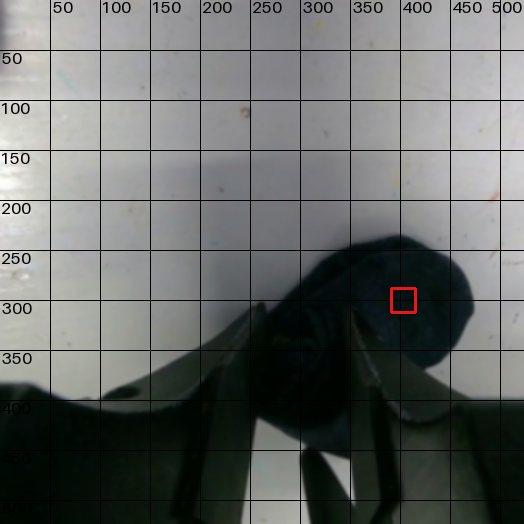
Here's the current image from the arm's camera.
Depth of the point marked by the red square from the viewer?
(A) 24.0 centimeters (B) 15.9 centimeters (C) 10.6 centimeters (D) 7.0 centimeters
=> B
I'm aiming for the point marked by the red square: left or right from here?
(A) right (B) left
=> A
